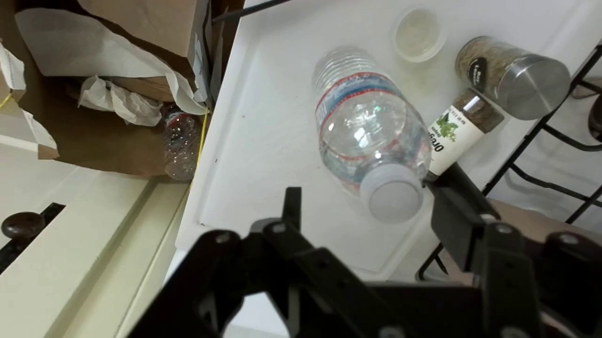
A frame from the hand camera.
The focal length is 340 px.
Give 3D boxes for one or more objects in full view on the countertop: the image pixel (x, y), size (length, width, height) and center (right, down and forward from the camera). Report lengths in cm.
- glass spice jar: [527, 85]; [4.2, 4.1, 9.6]; [16.2, -8.0, 27.9] cm

